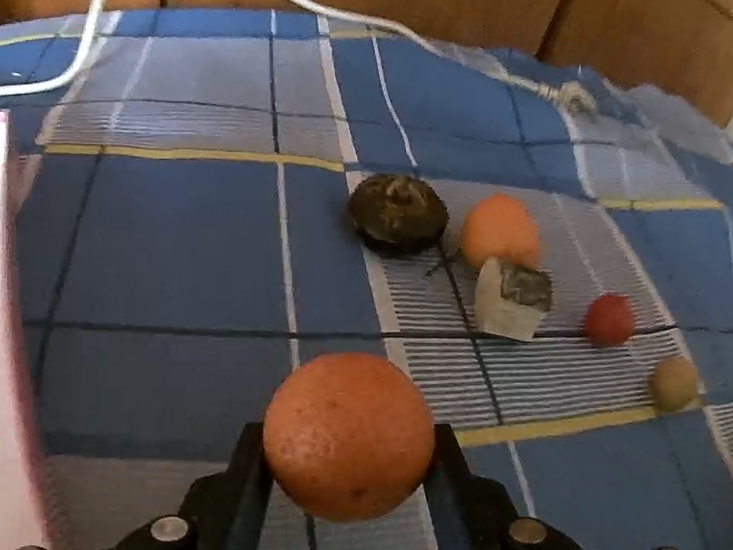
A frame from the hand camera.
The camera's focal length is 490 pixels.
What's the distance to the checked cloth seen at column 191, row 263 from the camera position (inches)? Just the number.
7.6
how wide the orange seen at column 348, row 435 is (inches)? Just the number.
1.4
